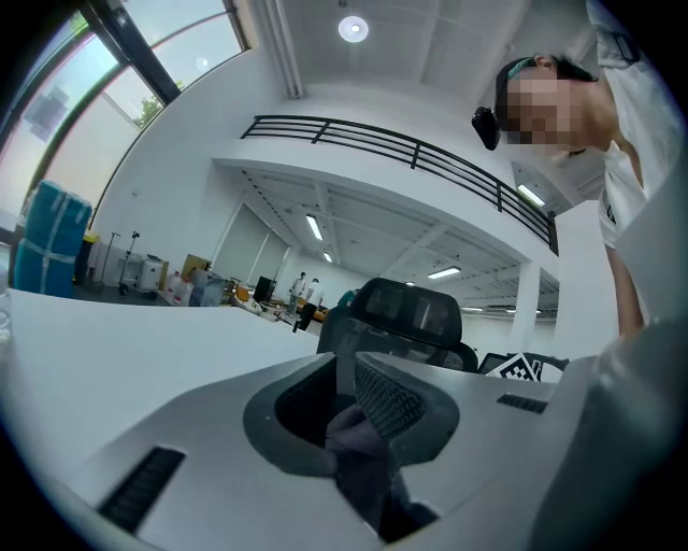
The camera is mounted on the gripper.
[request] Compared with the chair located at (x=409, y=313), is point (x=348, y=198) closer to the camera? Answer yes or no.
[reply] No.
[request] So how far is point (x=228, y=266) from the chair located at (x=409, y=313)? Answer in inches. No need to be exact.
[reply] ~162in.
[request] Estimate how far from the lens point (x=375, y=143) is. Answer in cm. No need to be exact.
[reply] ~197cm.
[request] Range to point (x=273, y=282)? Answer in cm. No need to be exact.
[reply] ~457cm.
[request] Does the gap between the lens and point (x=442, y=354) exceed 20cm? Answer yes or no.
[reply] Yes.
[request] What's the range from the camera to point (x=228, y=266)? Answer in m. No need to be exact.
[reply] ~3.35m.
